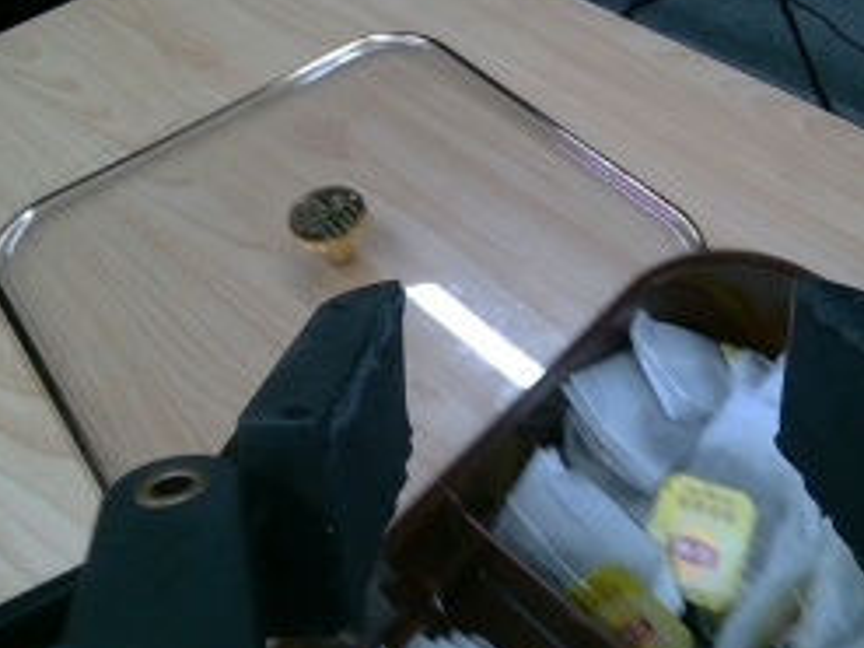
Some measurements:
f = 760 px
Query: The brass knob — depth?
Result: approx. 12.4 inches
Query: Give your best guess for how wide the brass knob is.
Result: approx. 1.2 inches
